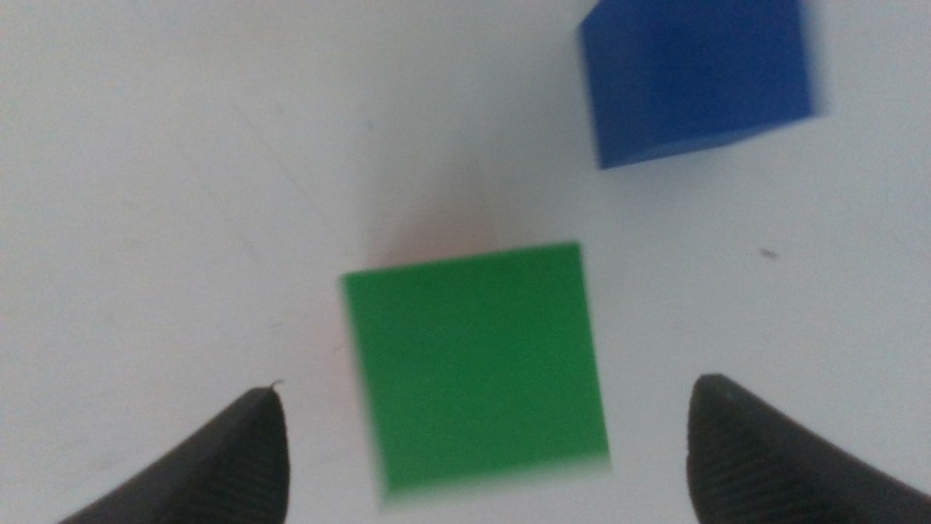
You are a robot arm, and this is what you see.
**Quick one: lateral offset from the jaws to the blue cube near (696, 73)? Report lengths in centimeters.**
6.0 cm to the right

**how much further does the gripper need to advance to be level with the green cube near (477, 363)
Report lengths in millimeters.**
Approx. 25 mm

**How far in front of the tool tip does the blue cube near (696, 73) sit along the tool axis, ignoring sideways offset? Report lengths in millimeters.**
Approx. 92 mm

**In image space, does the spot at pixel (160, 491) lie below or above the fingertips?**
Below

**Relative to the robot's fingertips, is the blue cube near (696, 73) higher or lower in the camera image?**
Higher

